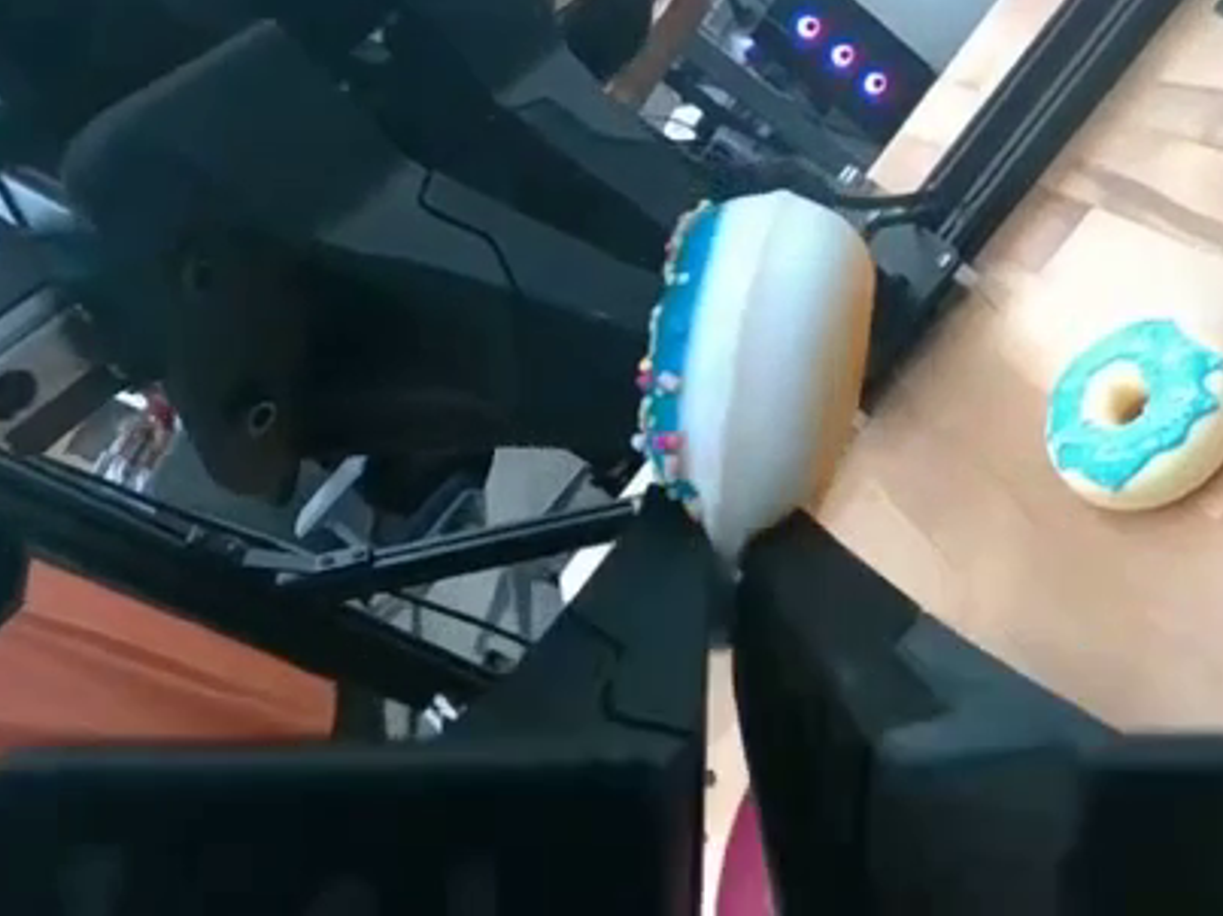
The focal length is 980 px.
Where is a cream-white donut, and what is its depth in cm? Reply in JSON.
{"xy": [757, 353], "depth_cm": 9.3}
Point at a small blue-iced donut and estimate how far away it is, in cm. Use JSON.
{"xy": [1148, 395], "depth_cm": 40.2}
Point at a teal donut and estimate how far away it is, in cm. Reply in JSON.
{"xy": [1103, 450], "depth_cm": 40.7}
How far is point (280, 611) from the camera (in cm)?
60.5
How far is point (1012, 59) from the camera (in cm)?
66.1
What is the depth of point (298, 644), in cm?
61.4
